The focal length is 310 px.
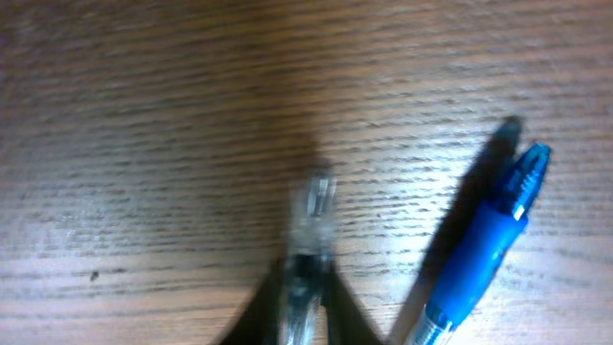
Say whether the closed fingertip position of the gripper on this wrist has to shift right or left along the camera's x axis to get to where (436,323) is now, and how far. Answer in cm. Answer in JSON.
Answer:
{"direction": "right", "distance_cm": 4.0}

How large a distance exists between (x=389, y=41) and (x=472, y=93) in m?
0.022

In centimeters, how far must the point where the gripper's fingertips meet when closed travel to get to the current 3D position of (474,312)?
6.0

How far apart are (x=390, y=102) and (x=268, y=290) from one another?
0.054 metres

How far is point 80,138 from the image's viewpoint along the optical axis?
7.5 centimetres

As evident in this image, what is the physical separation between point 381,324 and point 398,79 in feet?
0.273

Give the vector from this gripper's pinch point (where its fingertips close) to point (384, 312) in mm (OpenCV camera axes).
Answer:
(27, 12, 9)

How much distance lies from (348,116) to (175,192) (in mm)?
48

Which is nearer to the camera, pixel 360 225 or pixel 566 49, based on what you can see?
pixel 566 49

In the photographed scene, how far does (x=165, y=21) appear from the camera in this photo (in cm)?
6.2

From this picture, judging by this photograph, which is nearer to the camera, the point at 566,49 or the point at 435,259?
the point at 566,49

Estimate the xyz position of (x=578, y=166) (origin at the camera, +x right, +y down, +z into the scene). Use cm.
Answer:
(6.8, -0.1, 7.6)

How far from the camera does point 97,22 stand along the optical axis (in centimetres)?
6.2

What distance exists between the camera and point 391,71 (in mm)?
66

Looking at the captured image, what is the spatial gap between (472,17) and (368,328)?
65 mm

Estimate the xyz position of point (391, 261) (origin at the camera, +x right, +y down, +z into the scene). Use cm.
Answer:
(2.6, 2.7, 9.2)

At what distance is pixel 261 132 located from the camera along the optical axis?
0.073 m

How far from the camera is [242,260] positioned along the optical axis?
0.093 m

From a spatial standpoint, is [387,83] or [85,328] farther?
[85,328]

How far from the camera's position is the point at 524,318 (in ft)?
0.342

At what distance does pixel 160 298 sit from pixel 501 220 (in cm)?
10.3

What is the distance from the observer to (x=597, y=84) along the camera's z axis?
67 mm

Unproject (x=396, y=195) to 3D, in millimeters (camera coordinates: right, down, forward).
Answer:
(24, 6, 81)

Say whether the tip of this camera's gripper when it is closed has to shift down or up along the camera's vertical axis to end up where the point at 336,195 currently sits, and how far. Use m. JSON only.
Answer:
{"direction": "up", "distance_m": 0.029}

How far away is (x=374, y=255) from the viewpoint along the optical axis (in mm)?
91
